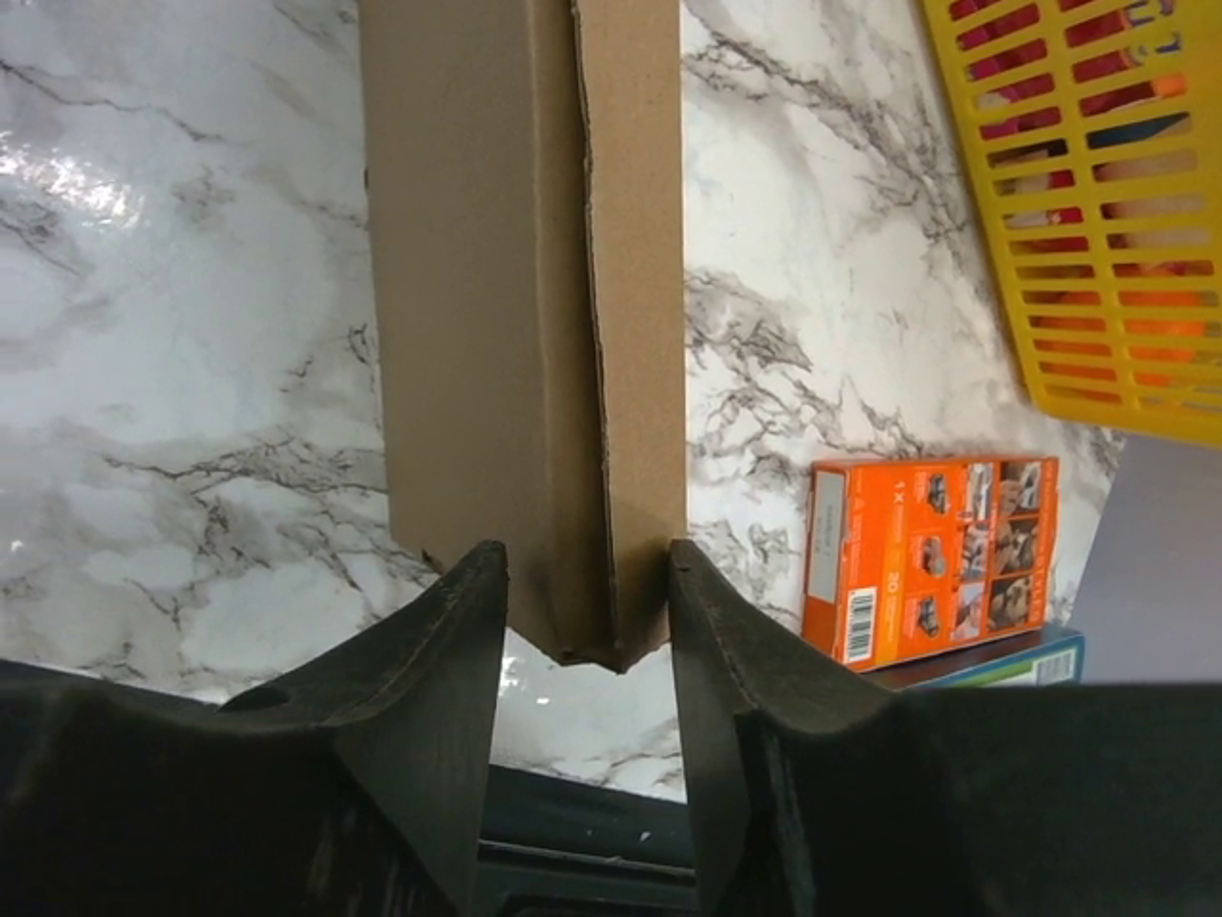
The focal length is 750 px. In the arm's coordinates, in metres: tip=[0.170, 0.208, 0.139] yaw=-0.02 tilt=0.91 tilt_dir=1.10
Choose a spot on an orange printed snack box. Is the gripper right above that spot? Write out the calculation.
Orange printed snack box: pixel (930, 549)
Going straight down, the gripper lands at: (585, 561)
Gap right in the image ≈ 0.250 m
Gap up in the image ≈ -0.041 m
Image right, in the arm's axes = (cos(yaw), sin(yaw)) = (cos(-0.02), sin(-0.02)) = (1.000, -0.020)
Image up, in the arm's axes = (-sin(yaw), cos(yaw)) = (0.020, 1.000)
Move = gap right * image right + gap up * image up = 0.250 * (1.000, -0.020) + (-0.041) * (0.020, 1.000) = (0.249, -0.046) m
Goal = tip + move = (0.170, 0.208) + (0.249, -0.046) = (0.419, 0.162) m
Length of the move = sqrt(0.249^2 + (-0.046)^2) = 0.253 m
Lined up (within 0.02 m)? 0.253 >= 0.02, so no
